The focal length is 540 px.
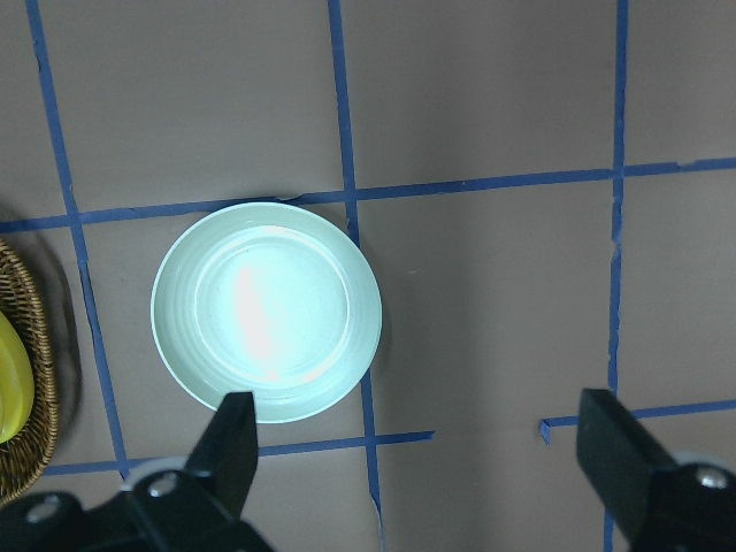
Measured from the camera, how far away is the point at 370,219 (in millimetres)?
477

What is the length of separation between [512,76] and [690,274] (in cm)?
25.1

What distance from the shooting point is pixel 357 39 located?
44.5 centimetres

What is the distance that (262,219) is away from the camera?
1.511 ft

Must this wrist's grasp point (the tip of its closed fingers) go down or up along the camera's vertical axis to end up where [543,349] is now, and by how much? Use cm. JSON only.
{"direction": "down", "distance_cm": 3.3}

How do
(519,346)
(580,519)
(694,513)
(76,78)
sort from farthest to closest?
(580,519)
(519,346)
(76,78)
(694,513)

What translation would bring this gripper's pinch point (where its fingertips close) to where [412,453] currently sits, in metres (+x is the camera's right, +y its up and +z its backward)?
(0.023, -0.138, -0.370)

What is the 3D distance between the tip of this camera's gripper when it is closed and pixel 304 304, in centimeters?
33.5

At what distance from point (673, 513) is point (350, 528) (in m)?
0.509

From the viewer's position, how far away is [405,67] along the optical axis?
0.452m

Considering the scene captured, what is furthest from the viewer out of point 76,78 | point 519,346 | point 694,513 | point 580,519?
point 580,519

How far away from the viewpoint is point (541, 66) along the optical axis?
1.500 ft

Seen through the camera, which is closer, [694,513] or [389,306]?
[694,513]

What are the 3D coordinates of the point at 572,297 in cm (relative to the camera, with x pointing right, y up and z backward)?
(18.2, -2.2, -50.2)

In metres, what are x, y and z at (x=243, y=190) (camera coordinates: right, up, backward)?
(-0.116, 0.073, -0.466)

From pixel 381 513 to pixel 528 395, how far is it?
190 mm

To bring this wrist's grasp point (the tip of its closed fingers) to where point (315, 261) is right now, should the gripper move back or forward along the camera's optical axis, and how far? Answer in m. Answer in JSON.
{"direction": "forward", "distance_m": 0.317}

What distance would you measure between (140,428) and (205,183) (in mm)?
242

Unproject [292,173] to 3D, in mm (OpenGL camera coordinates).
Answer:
(-73, 88, -465)

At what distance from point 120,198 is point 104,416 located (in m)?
0.207

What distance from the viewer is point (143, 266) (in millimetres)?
476

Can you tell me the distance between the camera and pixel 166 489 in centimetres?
9.8

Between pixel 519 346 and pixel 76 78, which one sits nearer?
pixel 76 78

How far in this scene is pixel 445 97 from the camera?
0.458 metres

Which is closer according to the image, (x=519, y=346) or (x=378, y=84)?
(x=378, y=84)

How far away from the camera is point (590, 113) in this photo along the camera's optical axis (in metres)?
0.468

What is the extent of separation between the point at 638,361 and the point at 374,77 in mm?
364
